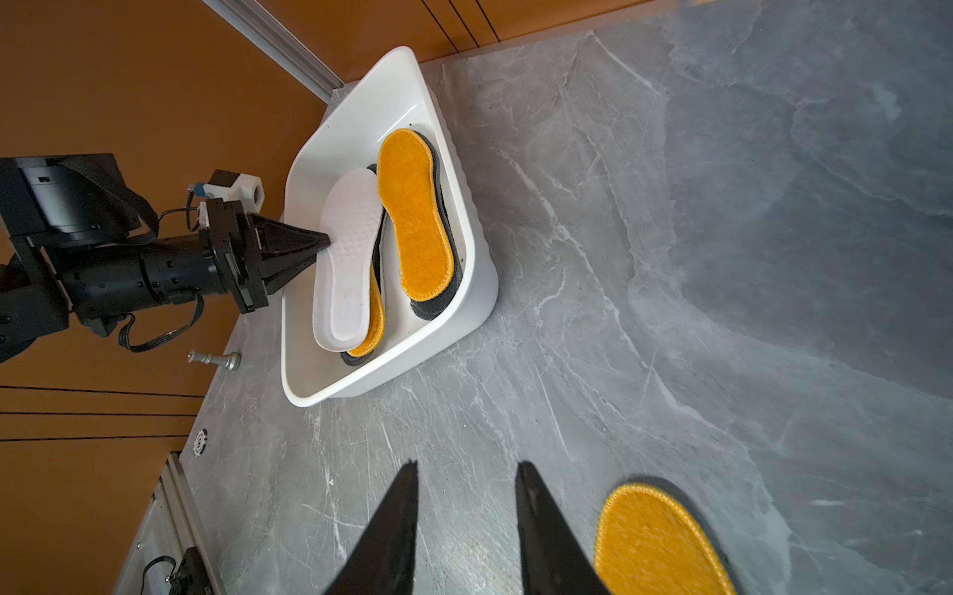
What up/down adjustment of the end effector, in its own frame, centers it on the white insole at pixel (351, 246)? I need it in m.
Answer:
0.044 down
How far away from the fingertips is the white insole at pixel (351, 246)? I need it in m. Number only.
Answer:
0.341
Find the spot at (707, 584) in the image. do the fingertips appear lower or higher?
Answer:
higher
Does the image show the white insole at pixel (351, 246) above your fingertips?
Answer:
yes
